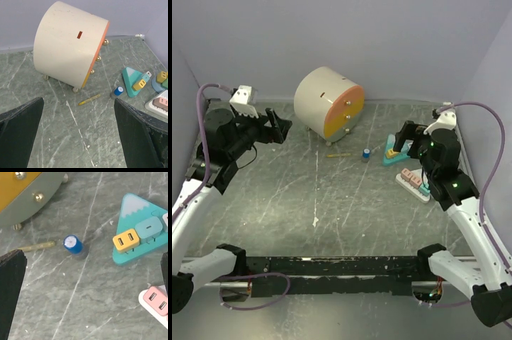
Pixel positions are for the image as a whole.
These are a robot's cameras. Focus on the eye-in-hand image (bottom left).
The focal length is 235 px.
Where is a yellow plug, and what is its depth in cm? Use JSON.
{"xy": [126, 239], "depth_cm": 37.9}
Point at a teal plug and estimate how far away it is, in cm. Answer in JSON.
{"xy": [149, 229], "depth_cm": 38.1}
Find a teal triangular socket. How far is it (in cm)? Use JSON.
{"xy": [133, 208], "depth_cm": 43.8}
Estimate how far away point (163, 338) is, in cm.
37.8
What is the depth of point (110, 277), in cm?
43.9
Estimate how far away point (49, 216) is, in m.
0.526
